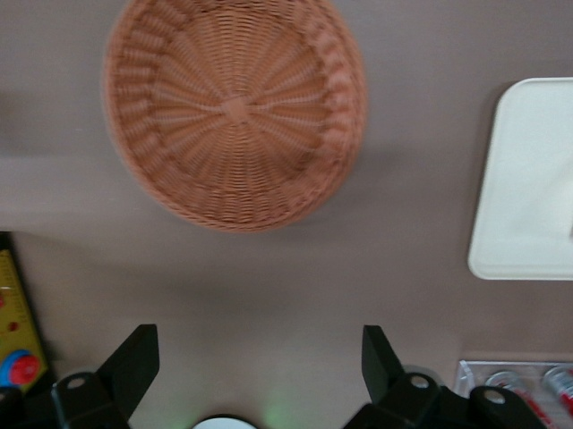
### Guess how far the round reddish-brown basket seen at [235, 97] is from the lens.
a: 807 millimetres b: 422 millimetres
b: 422 millimetres

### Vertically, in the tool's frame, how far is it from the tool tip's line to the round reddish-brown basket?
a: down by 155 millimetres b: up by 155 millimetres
b: up by 155 millimetres

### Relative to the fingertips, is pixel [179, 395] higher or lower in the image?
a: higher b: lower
b: lower

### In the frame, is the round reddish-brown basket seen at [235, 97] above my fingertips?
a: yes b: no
a: yes

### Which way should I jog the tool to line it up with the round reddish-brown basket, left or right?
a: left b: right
a: left

